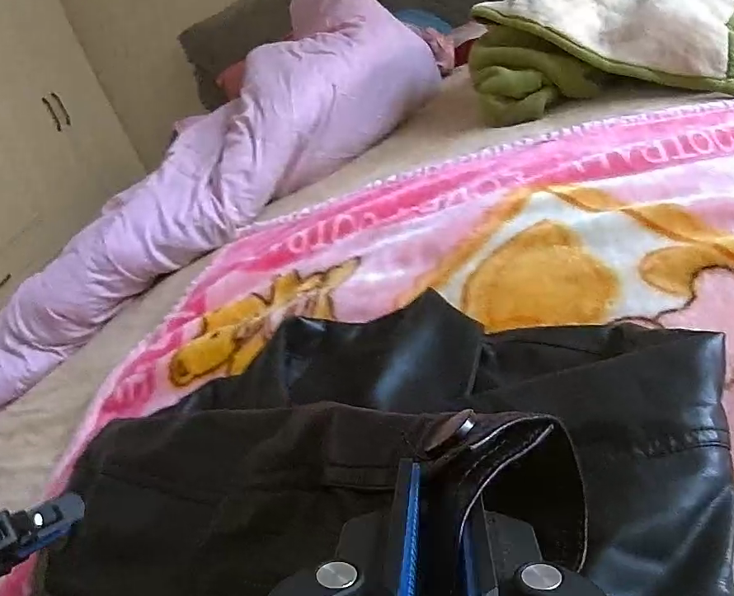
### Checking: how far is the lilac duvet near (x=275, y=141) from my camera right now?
Roughly 86.3 centimeters from the viewpoint.

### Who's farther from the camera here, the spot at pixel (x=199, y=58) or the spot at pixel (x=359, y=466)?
My answer is the spot at pixel (x=199, y=58).

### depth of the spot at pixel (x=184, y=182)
I'd estimate 88.0 centimeters.

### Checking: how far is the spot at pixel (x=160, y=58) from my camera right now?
I'd estimate 231.0 centimeters.

